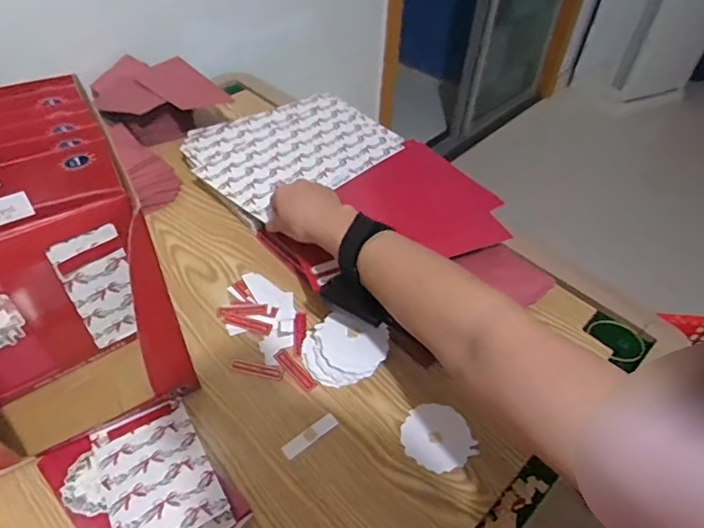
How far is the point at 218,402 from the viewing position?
1.678 ft

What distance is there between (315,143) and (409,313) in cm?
41.1

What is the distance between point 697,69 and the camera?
2093mm

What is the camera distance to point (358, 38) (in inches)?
50.59

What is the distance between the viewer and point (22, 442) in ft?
1.524

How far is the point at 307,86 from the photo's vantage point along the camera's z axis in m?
1.307

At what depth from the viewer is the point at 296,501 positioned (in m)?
0.450

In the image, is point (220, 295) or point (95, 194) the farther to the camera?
point (220, 295)

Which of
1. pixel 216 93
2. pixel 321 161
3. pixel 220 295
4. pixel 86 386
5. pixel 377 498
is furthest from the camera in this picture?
pixel 216 93

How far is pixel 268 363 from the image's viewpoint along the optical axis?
543 millimetres

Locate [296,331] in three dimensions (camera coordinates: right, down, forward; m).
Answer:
(-0.062, 0.075, 0.573)

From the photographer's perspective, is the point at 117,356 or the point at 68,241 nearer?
the point at 68,241

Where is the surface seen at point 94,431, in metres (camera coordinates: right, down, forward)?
(-0.239, 0.155, 0.475)

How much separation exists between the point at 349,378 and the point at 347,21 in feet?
3.304

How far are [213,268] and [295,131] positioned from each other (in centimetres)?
25.4

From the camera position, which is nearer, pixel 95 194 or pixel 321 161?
pixel 95 194

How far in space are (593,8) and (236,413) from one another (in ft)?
7.429

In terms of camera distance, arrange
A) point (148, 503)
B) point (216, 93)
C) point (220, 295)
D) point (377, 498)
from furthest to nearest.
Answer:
point (216, 93), point (220, 295), point (377, 498), point (148, 503)

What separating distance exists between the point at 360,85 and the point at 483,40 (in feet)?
2.473

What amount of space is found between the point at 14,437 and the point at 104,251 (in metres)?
0.192

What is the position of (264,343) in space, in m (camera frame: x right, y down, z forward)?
(-0.096, 0.087, 0.562)

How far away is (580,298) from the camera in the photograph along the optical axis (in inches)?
24.56

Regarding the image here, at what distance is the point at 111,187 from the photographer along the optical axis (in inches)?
16.86
